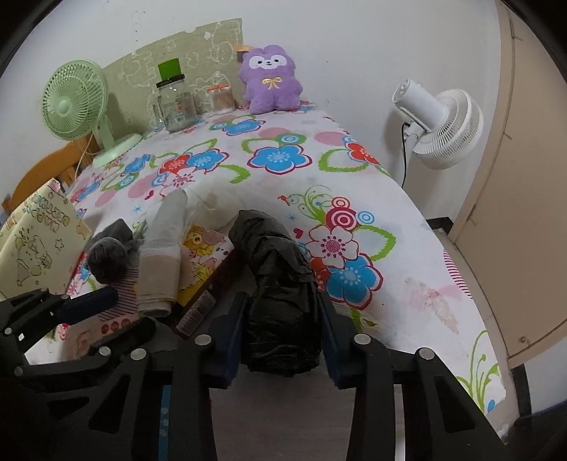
Operator: Distance of point (166, 309) from the lens? Give it in cm.
Robot: 10.3
Operator: how far away is point (433, 400) from the camera in this shot
Give it in cm.
Robot: 4.1
Operator: What's the depth of point (312, 321) in this frame? Give it in cm.
Robot: 10.0
Operator: Which one is more distant from the lens: point (461, 249) or point (279, 177)?
Robot: point (461, 249)
Operator: What is the depth value of point (231, 286)? Give it in cm.
Robot: 14.6
